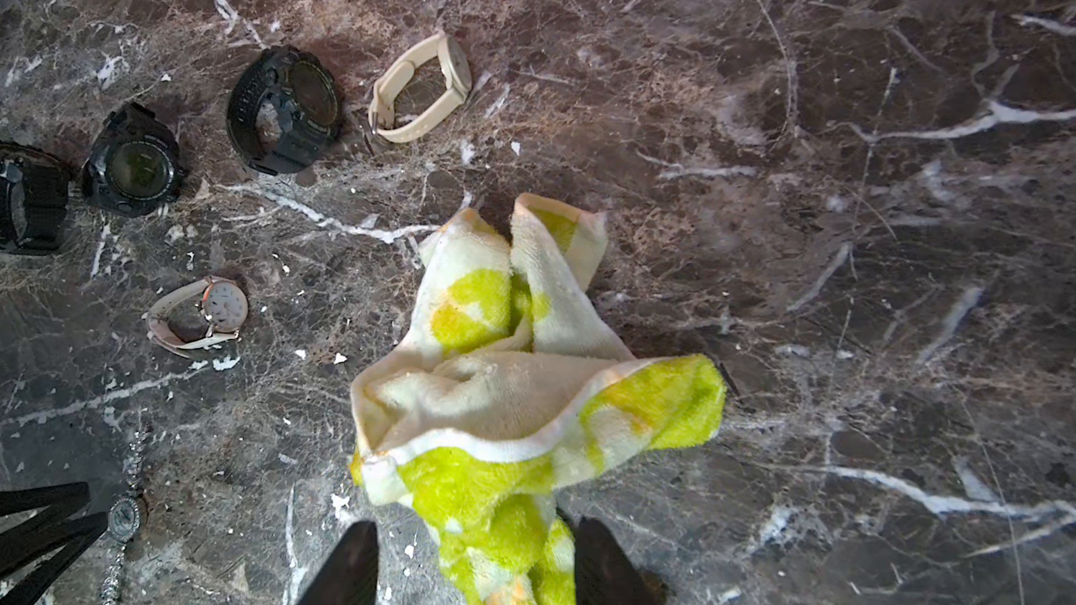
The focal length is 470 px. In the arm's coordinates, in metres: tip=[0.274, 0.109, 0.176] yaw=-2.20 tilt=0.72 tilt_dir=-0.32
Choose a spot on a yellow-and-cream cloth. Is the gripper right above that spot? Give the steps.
Yellow-and-cream cloth: pixel (511, 398)
Spot straight below the gripper: (533, 467)
Gap right in the image ~ -0.009 m
Gap up in the image ~ 0.024 m
Image right, in the arm's axes = (cos(yaw), sin(yaw)) = (cos(-2.20), sin(-2.20)) = (-0.589, -0.808)
Image up, in the arm's axes = (-sin(yaw), cos(yaw)) = (0.808, -0.589)
Move = gap right * image right + gap up * image up = -0.009 * (-0.589, -0.808) + 0.024 * (0.808, -0.589) = (0.025, -0.007) m
Goal = tip + move = (0.274, 0.109) + (0.025, -0.007) = (0.299, 0.102) m
Length of the move = sqrt(0.025**2 + (-0.007)**2) = 0.026 m
Lined up (within 0.02 m)? 0.026 >= 0.02, so no
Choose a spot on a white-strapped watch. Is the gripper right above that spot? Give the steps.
White-strapped watch: pixel (442, 49)
Spot straight below the gripper: (533, 467)
Gap right in the image ~ -0.052 m
Gap up in the image ~ 0.204 m
Image right, in the arm's axes = (cos(yaw), sin(yaw)) = (cos(-2.20), sin(-2.20)) = (-0.589, -0.808)
Image up, in the arm's axes = (-sin(yaw), cos(yaw)) = (0.808, -0.589)
Move = gap right * image right + gap up * image up = -0.052 * (-0.589, -0.808) + 0.204 * (0.808, -0.589) = (0.195, -0.078) m
Goal = tip + move = (0.274, 0.109) + (0.195, -0.078) = (0.469, 0.031) m
Length of the move = sqrt(0.195**2 + (-0.078)**2) = 0.210 m
Lined up (within 0.02 m)? 0.210 >= 0.02, so no
